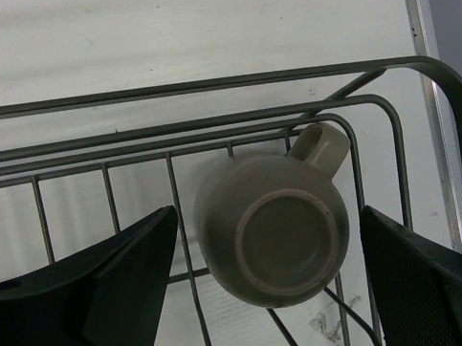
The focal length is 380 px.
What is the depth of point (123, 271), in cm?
9.3
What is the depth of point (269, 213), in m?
0.139
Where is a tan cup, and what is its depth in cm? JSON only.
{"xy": [273, 227], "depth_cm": 14.0}
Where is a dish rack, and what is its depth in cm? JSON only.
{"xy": [13, 166], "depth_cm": 18.6}
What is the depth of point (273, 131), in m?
0.212
